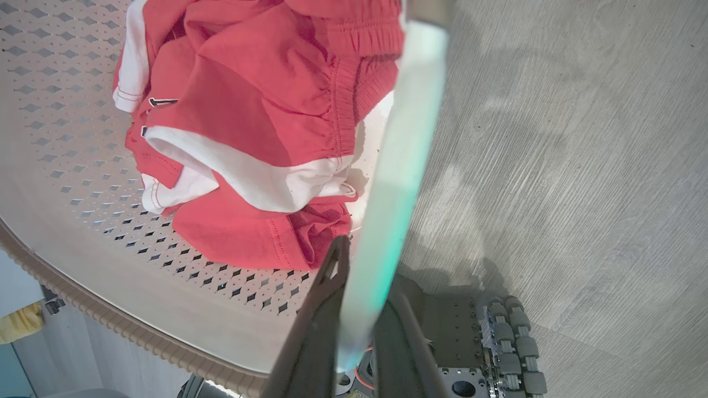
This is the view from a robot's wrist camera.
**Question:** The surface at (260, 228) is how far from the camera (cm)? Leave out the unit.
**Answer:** 18.3

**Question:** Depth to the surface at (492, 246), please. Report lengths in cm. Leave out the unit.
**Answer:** 39.6

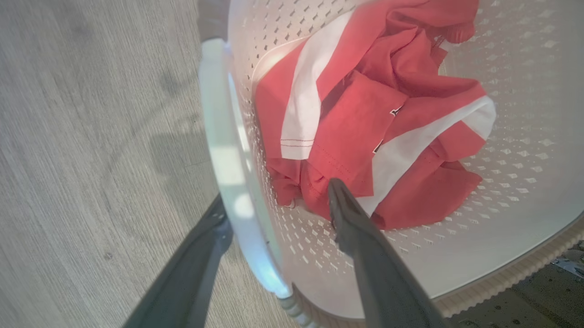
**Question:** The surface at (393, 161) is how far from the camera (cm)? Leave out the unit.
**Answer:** 18.8

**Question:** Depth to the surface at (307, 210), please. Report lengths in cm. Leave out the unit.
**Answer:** 22.1

